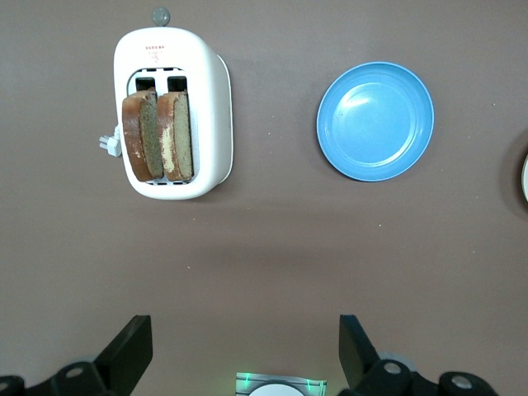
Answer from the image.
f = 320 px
sideways and vertical correction to aim the gripper at the toaster at (210, 124)? Use m. left 0.064, up 0.141
How far forward along the gripper's axis does the toaster at (210, 124) sit relative to the gripper's fingertips? Use m. 0.270
